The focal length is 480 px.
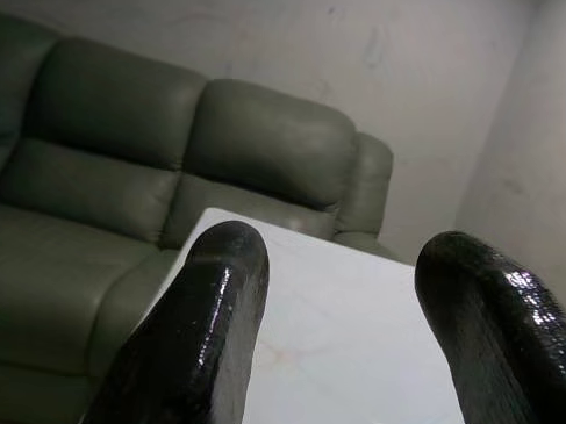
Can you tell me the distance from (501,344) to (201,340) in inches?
1.68

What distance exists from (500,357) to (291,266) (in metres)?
0.58

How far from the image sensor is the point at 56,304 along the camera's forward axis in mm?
886

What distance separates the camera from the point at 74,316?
887 millimetres

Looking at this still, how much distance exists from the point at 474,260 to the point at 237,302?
0.04 metres

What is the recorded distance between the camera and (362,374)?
422 mm

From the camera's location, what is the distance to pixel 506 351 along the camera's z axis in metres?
0.07

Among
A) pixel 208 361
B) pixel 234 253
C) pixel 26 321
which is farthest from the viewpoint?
pixel 26 321

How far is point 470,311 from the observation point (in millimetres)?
79

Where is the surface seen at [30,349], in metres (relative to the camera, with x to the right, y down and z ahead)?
(-0.460, 0.251, 0.886)

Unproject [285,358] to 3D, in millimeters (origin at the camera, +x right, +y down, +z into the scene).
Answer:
(2, 128, 411)

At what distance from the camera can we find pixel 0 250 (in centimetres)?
96.3

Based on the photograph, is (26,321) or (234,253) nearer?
(234,253)

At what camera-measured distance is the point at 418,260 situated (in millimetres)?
103

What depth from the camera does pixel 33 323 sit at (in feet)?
2.87

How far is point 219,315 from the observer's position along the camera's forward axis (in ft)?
0.22

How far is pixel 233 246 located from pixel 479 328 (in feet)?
0.15

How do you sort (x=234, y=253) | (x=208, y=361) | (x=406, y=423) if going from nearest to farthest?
(x=208, y=361) → (x=234, y=253) → (x=406, y=423)

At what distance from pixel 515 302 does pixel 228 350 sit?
4.3 cm

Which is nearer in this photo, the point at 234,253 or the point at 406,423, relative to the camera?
the point at 234,253

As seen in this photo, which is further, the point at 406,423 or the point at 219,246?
the point at 406,423

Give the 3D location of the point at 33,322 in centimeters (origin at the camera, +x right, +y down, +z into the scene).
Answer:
(-45.1, 20.0, 87.5)
